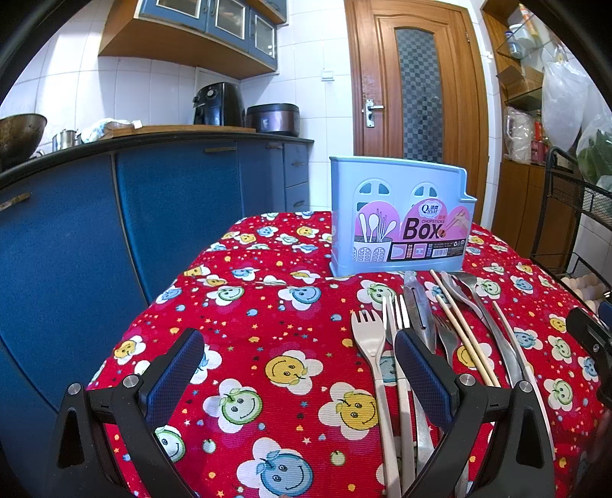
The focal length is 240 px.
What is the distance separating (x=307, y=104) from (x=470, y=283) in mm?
1498

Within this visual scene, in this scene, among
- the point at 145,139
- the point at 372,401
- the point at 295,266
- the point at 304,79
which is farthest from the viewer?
the point at 304,79

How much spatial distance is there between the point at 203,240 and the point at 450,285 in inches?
25.63

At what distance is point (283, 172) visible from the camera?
112.4 cm

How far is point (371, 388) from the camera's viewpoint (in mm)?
136

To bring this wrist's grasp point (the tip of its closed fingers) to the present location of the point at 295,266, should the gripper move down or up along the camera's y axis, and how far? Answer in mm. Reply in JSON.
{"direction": "up", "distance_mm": 29}

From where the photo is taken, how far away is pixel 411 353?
3.46 inches

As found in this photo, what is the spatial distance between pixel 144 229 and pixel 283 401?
1.684ft

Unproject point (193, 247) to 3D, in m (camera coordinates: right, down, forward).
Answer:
(-0.312, -0.044, 0.636)

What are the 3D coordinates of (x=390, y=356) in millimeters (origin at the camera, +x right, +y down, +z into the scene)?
(67, 71, 160)

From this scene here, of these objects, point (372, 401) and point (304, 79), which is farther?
point (304, 79)

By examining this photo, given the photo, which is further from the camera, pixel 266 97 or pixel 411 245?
pixel 266 97

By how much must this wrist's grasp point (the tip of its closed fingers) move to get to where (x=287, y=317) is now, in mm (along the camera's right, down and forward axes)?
(-12, 14, 74)

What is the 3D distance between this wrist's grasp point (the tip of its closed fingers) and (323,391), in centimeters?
5.0

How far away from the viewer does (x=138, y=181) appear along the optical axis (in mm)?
414

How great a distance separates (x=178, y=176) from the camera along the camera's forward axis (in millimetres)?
526

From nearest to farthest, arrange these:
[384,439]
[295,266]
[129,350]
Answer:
[384,439] < [129,350] < [295,266]

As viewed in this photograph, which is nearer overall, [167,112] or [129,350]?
[129,350]

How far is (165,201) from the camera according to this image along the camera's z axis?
50.8 cm

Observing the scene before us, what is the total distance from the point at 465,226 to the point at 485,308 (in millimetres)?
122

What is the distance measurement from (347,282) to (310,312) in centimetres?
5.5

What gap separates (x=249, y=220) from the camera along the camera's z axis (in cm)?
50.6

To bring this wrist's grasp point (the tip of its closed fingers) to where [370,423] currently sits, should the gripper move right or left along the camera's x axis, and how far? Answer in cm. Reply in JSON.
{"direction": "right", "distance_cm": 4.1}

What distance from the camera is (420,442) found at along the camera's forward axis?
0.09 meters

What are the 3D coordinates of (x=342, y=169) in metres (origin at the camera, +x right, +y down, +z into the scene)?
(0.042, -0.093, 0.221)

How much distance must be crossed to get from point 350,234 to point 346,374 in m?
0.15

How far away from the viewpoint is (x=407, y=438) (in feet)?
0.32
